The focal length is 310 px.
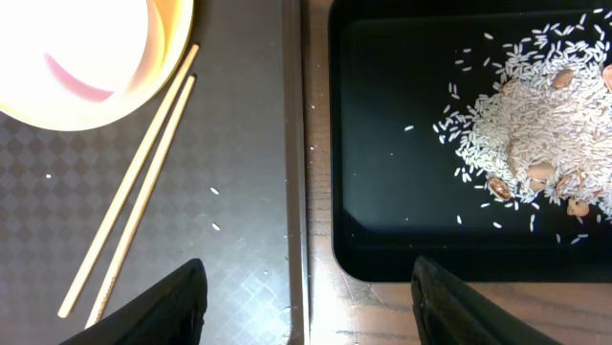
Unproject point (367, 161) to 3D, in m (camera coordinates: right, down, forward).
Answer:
(0.048, -0.007, 0.230)

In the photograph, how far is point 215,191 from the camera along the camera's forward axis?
238 mm

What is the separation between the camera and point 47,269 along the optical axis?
9.90 inches

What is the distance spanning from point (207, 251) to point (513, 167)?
23.6cm

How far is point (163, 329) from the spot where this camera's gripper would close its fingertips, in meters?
0.040

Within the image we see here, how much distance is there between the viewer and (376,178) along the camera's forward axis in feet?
0.757

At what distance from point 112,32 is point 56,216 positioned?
15.1 cm

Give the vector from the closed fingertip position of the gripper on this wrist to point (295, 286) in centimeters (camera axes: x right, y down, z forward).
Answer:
(-0.6, 5.4, 14.6)

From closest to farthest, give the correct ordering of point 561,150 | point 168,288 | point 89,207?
point 168,288
point 561,150
point 89,207

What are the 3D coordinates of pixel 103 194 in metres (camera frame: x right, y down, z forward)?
(-0.157, 0.018, 0.243)

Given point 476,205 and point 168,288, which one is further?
point 476,205

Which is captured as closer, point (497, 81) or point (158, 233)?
point (497, 81)

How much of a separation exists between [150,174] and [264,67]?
4.73 inches

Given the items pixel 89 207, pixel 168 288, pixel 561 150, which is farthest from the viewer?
pixel 89 207

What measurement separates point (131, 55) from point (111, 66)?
0.059 feet

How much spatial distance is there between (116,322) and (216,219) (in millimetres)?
182

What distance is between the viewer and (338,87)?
0.226 meters

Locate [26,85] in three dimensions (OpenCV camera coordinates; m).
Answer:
(-0.208, -0.064, 0.231)

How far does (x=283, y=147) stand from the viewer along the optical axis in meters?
0.232

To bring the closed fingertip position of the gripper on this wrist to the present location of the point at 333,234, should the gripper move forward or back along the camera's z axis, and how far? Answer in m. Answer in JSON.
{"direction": "forward", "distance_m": 0.118}

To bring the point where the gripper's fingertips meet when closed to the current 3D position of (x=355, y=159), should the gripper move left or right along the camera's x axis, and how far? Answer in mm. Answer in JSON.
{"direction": "right", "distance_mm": 39}

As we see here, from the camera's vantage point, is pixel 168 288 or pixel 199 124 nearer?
pixel 168 288

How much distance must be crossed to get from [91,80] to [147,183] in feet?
0.286

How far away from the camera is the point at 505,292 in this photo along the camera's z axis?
23.6cm

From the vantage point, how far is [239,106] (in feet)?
0.760

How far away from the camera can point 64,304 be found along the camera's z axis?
25.3cm

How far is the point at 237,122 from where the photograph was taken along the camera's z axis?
0.233m
